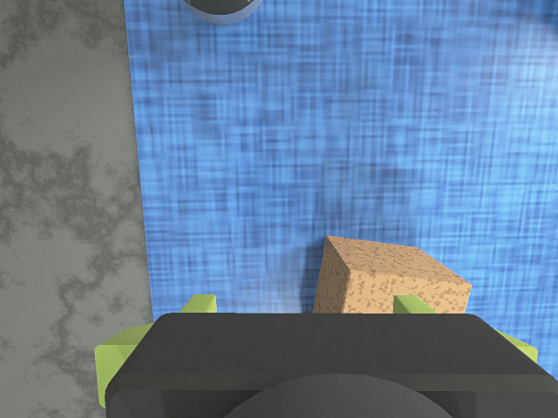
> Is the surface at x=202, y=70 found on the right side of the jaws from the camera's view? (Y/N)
N
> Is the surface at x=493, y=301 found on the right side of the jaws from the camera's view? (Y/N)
Y
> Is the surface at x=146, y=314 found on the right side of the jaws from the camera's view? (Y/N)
N
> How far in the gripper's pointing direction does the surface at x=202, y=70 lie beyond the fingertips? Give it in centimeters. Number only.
8.2
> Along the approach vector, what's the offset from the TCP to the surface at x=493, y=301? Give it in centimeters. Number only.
9.9
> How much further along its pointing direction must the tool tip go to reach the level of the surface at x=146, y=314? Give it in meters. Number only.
0.088
